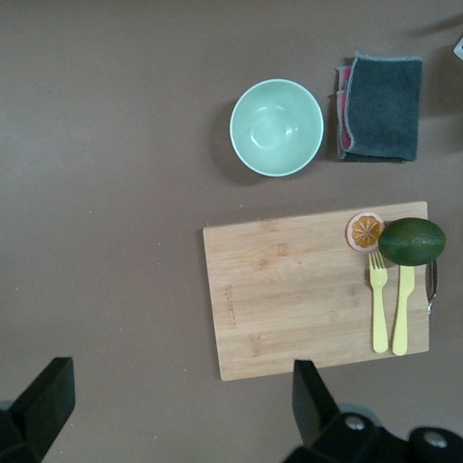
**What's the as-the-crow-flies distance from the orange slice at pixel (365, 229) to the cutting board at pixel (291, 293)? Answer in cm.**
Around 14.0 centimeters, point to point.

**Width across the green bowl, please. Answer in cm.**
I'd estimate 11.9 centimeters.

